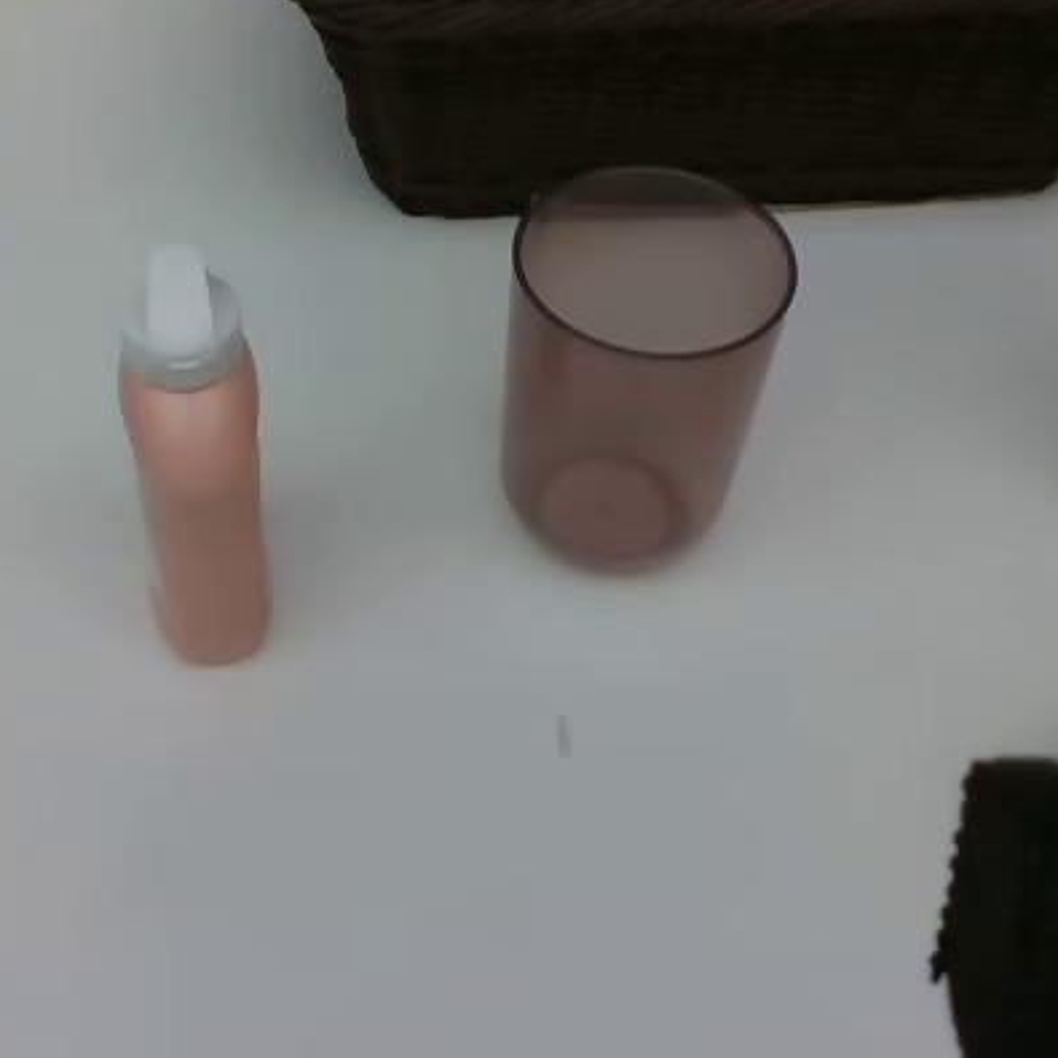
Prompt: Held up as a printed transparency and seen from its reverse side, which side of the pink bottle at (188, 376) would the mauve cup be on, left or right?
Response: left

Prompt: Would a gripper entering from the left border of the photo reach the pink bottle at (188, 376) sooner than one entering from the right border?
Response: yes

